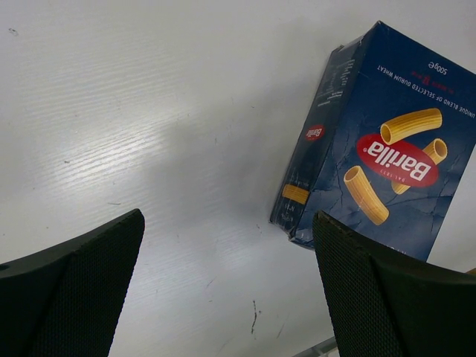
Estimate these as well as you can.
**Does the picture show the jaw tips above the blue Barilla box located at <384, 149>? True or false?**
False

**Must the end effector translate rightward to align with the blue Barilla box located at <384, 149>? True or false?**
True

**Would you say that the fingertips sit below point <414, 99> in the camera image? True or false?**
True

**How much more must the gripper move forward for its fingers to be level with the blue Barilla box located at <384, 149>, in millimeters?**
101 millimeters

